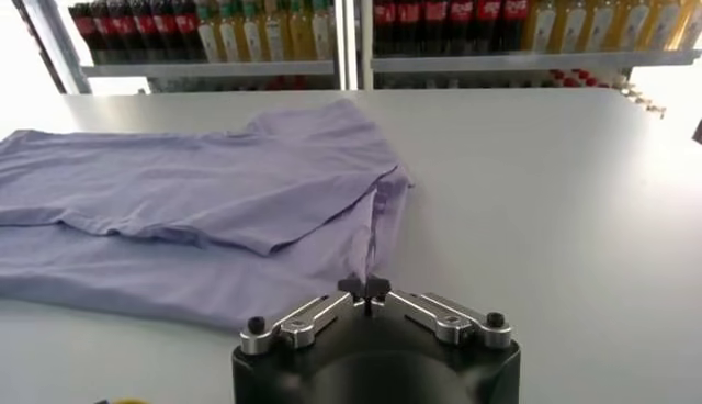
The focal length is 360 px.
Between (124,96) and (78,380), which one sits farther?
(124,96)

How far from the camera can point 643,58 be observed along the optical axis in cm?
97.0

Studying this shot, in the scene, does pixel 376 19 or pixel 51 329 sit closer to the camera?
pixel 51 329

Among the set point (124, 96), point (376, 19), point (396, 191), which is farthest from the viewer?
point (376, 19)

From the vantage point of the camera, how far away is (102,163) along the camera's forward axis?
45.9cm

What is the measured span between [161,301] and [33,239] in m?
0.179

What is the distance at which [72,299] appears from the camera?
10.79 inches

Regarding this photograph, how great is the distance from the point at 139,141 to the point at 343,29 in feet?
2.088

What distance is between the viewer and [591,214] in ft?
1.084

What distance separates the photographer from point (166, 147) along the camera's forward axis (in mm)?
484

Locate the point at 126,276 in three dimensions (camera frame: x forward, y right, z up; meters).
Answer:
(0.288, -0.182, -0.056)

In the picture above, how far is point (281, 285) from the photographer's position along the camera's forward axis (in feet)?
0.903

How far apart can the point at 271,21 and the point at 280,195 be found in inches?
36.62

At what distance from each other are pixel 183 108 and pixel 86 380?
1.621ft

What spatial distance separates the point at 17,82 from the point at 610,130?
2837 millimetres

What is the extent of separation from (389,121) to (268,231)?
27.7 cm

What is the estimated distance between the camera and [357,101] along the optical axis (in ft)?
1.957

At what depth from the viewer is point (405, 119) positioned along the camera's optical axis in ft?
1.725

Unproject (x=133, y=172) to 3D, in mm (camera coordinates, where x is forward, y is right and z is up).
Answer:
(430, -264, 40)

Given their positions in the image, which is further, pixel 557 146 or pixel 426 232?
pixel 557 146

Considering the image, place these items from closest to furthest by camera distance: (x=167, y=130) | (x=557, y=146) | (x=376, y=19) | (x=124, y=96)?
(x=557, y=146), (x=167, y=130), (x=124, y=96), (x=376, y=19)

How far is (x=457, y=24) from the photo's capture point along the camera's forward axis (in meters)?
1.013

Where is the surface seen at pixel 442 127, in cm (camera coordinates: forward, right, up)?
(49.6, 11.9, 10.7)
